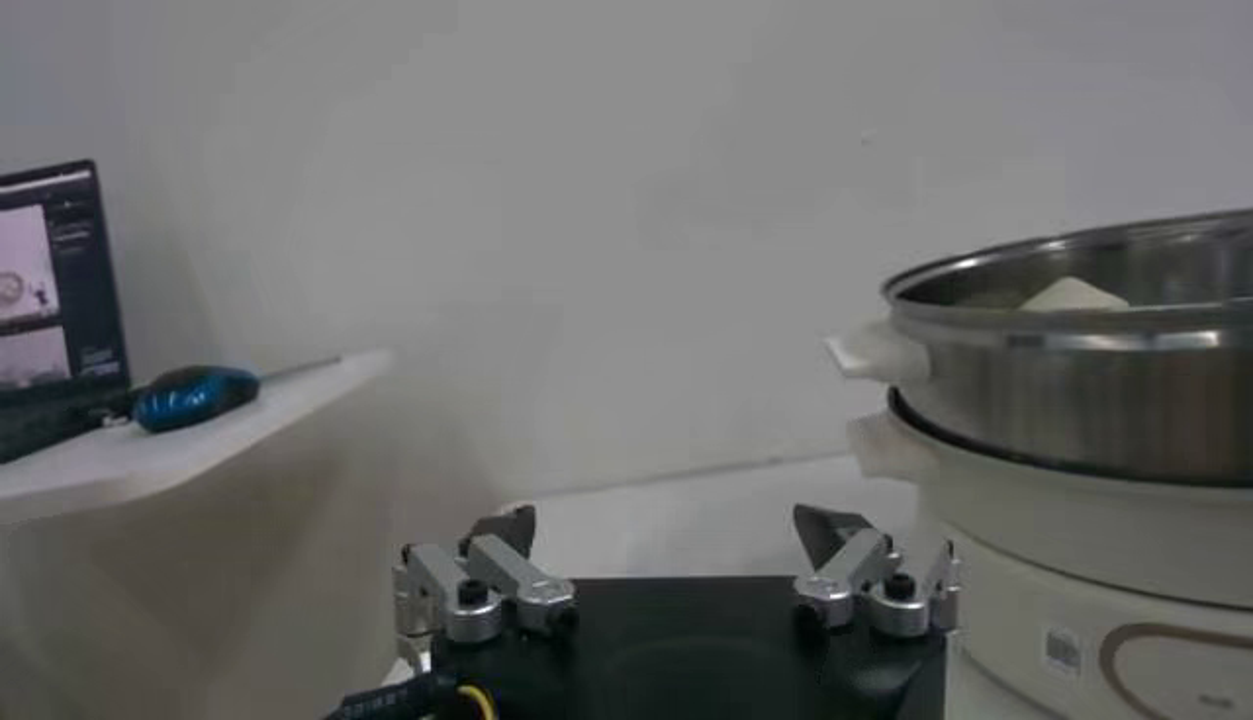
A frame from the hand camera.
The estimated width of the handle at (876, 353) is 1.9 inches.
A string stretched from the handle at (876, 353) to the laptop at (63, 349) would measure 31.4 inches.
